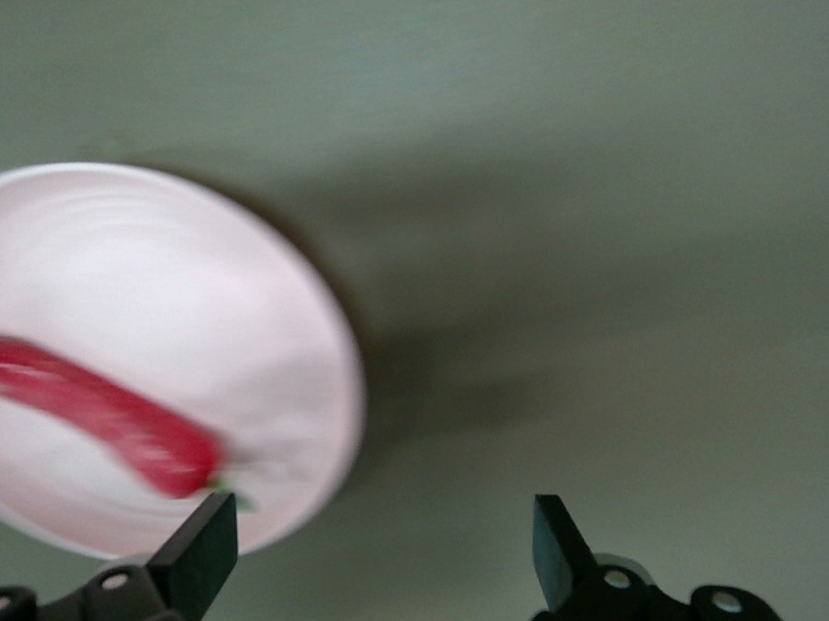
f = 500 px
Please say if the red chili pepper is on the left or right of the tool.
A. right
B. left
B
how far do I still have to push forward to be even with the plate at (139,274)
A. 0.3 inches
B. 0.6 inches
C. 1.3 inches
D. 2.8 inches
D
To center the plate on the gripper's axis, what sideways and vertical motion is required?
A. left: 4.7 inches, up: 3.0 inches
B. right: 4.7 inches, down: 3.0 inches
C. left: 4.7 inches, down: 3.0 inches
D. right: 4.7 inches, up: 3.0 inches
A
